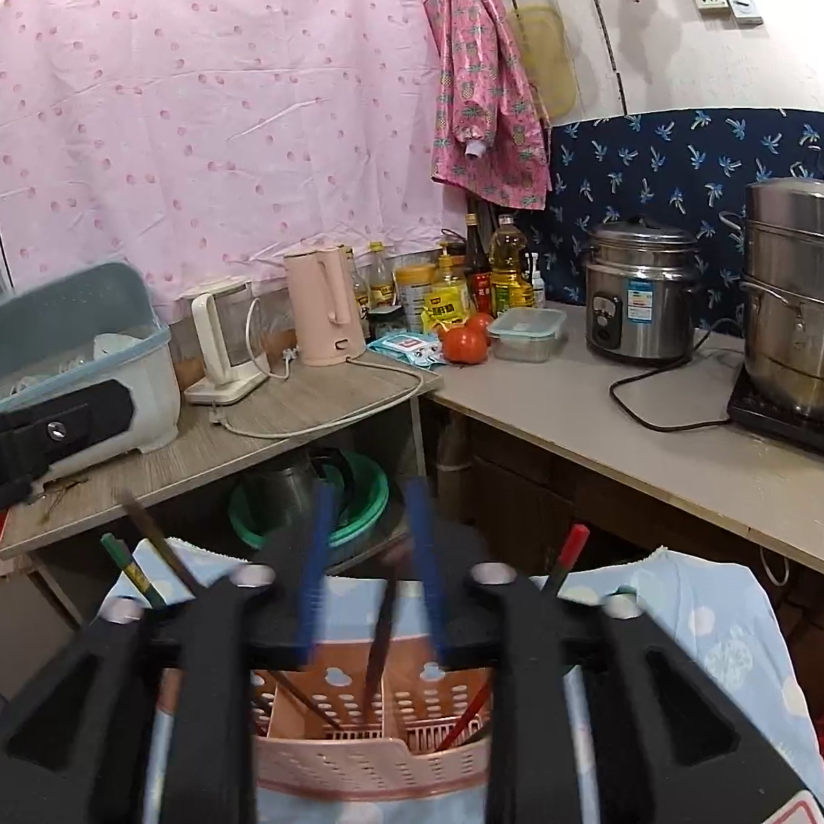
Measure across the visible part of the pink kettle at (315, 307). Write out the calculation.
Physical size ≈ 13.4 cm
Edge pixels: (293, 312), (356, 300)
Size in pixels = √((356 - 293)² + (312 - 300)²) = 64 px
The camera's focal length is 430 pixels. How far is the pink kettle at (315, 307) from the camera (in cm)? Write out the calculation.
Distance from the camera = focal length · physical size / size in pixels = 430 · 13.4 / 64 = 90.0 cm
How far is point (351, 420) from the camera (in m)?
0.63
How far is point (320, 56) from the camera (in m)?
0.83
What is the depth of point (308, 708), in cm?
23.8
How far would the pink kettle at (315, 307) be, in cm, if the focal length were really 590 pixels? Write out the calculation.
Distance from the camera = focal length · physical size / size in pixels = 590 · 13.4 / 64 = 123.5 cm
